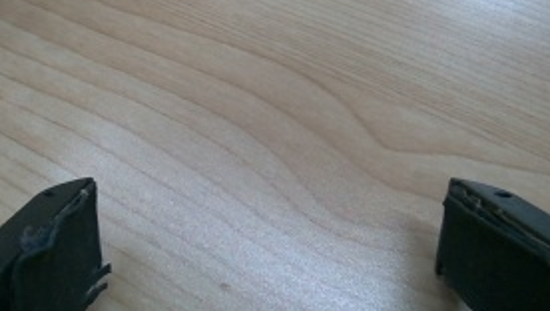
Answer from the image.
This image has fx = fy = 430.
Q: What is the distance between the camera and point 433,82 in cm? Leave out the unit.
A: 13.5
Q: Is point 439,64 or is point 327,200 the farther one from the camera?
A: point 439,64
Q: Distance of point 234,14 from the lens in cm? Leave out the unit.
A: 14.5
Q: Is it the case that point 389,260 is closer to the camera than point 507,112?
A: Yes
